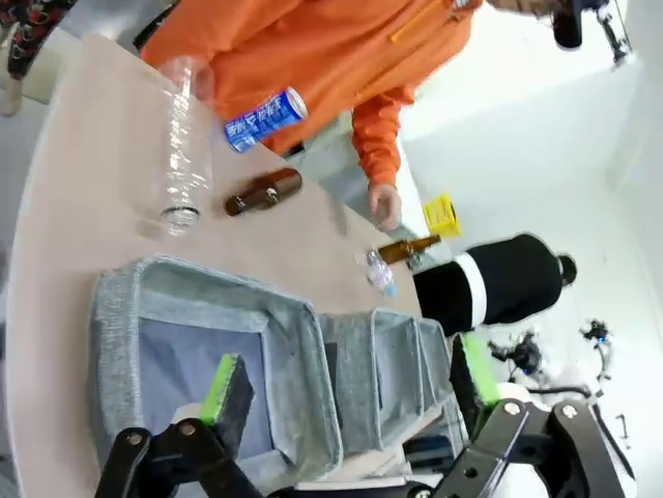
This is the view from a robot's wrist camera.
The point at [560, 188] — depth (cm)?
Approximately 301.8 cm.

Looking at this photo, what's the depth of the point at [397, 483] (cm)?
Approximately 7.7 cm.

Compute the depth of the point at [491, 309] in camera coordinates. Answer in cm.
Approximately 131.9 cm.

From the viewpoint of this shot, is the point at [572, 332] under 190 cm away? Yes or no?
No.

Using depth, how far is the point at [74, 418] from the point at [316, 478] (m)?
Approximately 0.275 m.

